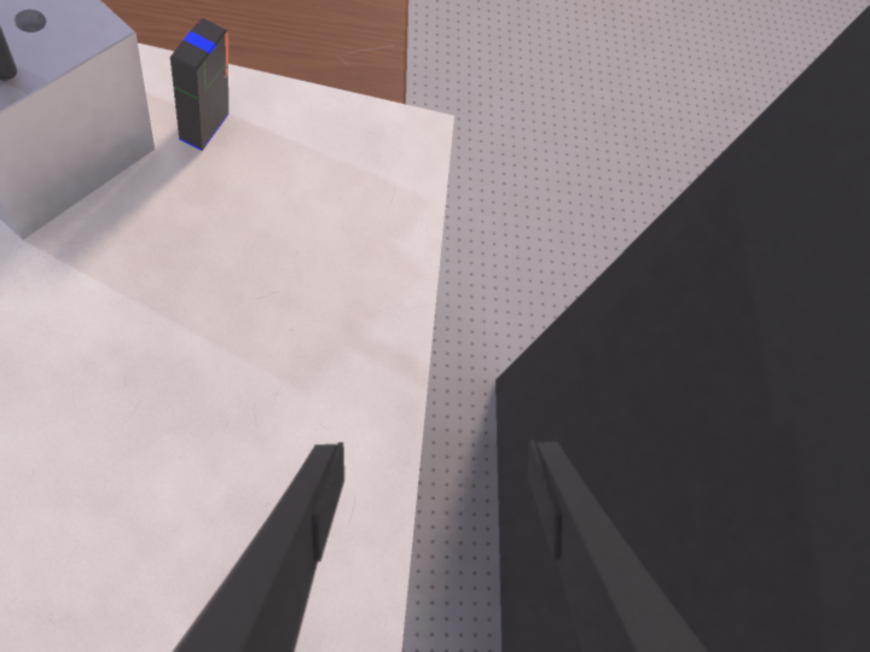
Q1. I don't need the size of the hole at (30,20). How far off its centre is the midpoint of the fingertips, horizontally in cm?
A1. ~21.2 centimetres.

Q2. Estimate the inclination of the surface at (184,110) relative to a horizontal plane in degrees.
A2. ~90°.

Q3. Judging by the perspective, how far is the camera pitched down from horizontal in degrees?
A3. ~64°.

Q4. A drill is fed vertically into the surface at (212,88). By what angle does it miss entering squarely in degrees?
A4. ~90°.

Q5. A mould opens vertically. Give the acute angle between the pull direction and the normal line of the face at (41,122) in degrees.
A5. ~90°.

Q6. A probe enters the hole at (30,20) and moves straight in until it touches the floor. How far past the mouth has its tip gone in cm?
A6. ~0.7 centimetres.

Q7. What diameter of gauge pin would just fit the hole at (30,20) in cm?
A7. ~1.0 centimetres.

